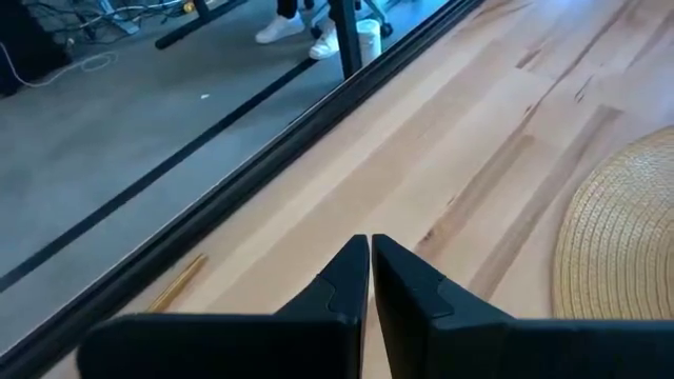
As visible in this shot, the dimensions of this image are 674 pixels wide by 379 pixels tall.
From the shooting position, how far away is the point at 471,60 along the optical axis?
37.6 centimetres

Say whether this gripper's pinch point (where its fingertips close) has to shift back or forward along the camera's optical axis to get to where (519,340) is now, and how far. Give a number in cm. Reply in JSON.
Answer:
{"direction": "back", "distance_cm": 7.3}

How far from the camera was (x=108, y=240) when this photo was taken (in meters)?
1.266

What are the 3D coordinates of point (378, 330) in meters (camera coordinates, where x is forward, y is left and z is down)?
(0.220, -0.025, 0.088)

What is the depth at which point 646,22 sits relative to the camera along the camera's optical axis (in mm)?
363

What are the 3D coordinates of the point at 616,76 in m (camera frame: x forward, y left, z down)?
(0.323, -0.264, -0.112)

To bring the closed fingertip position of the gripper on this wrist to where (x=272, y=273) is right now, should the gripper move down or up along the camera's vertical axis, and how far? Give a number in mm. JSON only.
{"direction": "down", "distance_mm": 41}

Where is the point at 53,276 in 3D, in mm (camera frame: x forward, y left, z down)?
(1211, 1031, 298)

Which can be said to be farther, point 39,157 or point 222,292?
point 39,157

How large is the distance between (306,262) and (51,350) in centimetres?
19.0

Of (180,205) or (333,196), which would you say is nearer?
(333,196)

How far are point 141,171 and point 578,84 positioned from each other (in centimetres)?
157.7

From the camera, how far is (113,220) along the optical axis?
52.01 inches

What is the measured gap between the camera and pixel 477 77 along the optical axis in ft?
1.171

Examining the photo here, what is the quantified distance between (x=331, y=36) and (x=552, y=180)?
165.2cm

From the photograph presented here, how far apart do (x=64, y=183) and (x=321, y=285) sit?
1.894 metres

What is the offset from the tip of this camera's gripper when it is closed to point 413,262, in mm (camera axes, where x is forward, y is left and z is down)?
(-25, -8, -2)

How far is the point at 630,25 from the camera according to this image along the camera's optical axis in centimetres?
36.5

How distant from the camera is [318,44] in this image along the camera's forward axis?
66.84 inches

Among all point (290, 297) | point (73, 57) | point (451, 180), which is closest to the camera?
point (290, 297)

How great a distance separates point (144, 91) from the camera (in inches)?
73.04

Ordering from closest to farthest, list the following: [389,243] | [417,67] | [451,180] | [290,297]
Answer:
[389,243], [290,297], [451,180], [417,67]

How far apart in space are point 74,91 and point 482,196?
97.93 inches

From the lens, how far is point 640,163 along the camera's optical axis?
0.848ft

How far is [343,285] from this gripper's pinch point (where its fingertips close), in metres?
0.040

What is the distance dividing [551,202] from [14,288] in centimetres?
166.5

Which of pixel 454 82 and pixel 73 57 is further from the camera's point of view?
pixel 73 57
